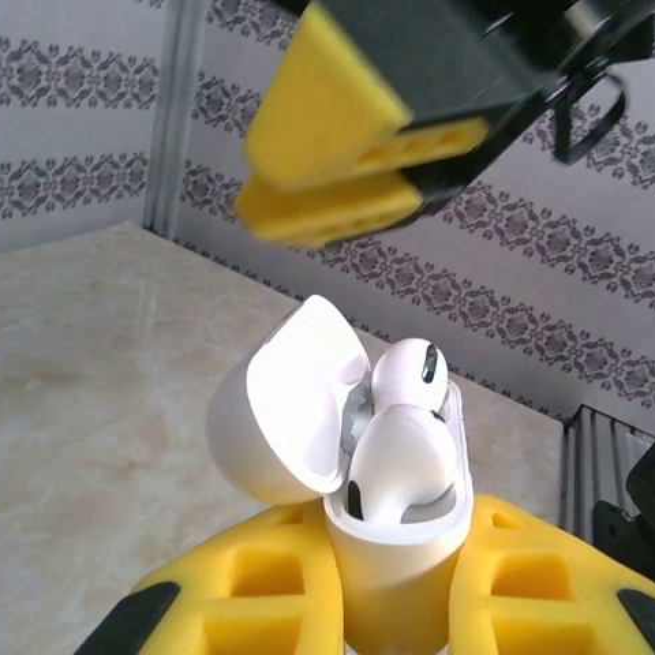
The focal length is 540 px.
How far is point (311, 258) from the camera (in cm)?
82.9
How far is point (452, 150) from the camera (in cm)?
15.3
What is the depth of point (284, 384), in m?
0.08
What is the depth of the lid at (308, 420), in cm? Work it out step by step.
Actual span ≈ 2.2 cm
Edge pixels: (247, 357), (347, 460)
Span in the image = √((347 − 247)² + (460 − 357)²) = 144 px
Depth = focal length × actual span ÷ span in the image = 540 × 2.2 ÷ 144 = 8.2 cm
